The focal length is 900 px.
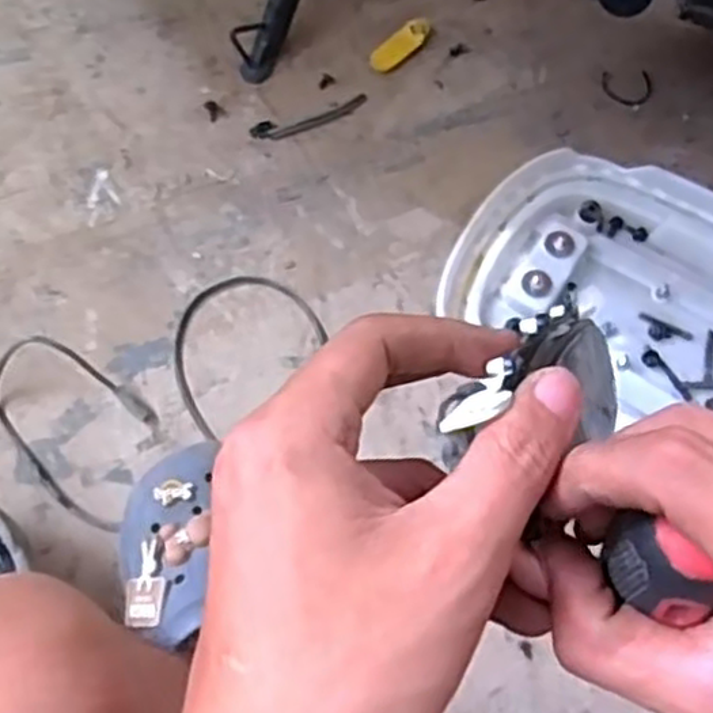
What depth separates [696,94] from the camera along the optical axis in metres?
0.868

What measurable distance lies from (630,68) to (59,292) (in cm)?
59.4

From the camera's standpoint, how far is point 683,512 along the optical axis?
0.626ft

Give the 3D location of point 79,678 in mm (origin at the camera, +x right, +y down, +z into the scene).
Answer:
(-81, 94, 274)

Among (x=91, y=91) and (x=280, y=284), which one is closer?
(x=280, y=284)

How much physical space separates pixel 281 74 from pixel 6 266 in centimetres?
32.0

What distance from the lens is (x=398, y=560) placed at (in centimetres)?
20.0

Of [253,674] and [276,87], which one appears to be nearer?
[253,674]

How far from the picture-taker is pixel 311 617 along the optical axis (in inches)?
7.68

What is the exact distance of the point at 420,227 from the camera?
0.825 m

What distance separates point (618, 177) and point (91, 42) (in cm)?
54.3

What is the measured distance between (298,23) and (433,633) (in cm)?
82.7

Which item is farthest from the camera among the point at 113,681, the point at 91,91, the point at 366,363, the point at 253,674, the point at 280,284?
the point at 91,91

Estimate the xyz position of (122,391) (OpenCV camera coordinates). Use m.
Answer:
(-0.196, 0.029, 0.772)

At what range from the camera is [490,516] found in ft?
0.675

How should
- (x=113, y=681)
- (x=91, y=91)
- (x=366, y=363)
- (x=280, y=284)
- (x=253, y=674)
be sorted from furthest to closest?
(x=91, y=91) > (x=280, y=284) > (x=113, y=681) > (x=366, y=363) > (x=253, y=674)

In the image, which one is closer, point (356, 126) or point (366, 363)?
point (366, 363)

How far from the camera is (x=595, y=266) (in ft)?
2.605

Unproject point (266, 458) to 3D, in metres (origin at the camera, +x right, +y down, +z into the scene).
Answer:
(-0.020, 0.023, 0.208)

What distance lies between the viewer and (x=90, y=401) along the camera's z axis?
774 millimetres

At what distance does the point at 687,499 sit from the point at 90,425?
0.647 meters

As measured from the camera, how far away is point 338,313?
80.0 centimetres

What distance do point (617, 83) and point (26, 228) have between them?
58.7 centimetres
